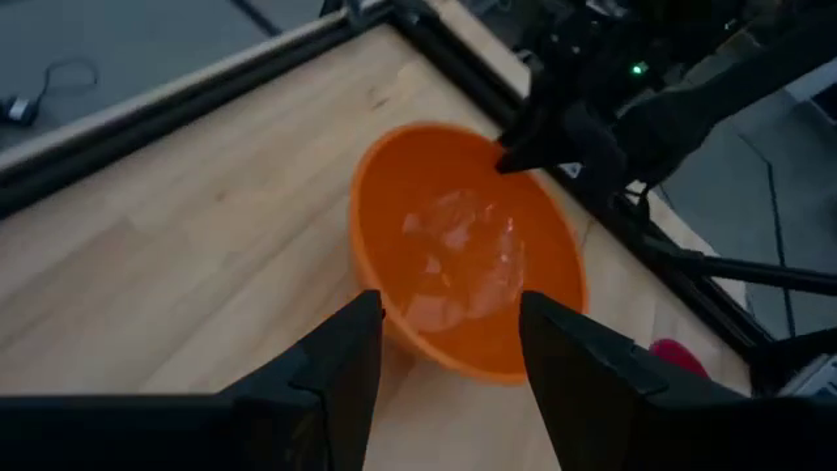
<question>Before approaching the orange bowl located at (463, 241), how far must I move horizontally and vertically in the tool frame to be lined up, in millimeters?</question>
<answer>right: 28 and down: 83</answer>
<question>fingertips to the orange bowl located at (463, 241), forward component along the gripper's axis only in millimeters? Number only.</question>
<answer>279</answer>
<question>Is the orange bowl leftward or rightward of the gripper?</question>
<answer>right</answer>
